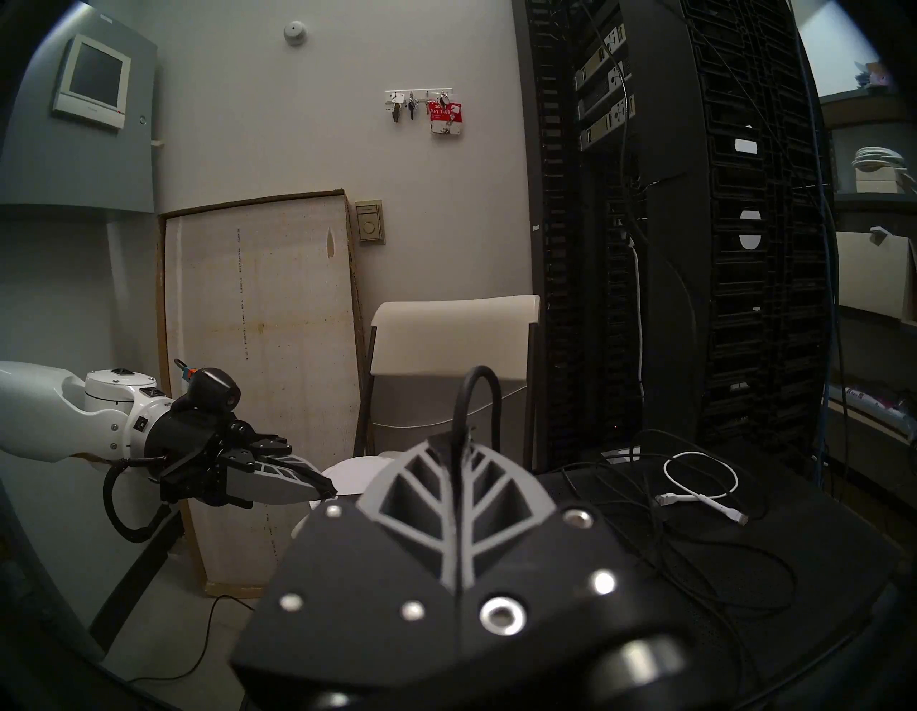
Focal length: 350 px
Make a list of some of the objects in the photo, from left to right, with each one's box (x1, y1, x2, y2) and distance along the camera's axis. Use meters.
white smoke detector: [284, 20, 307, 46]; 0.936 m
white folding chair: [353, 295, 539, 471]; 0.952 m
beige wall switch: [354, 200, 385, 244]; 1.106 m
red tag: [428, 100, 462, 135]; 1.055 m
black server rack: [514, 0, 833, 466]; 0.442 m
white cable: [655, 451, 748, 525]; 0.368 m

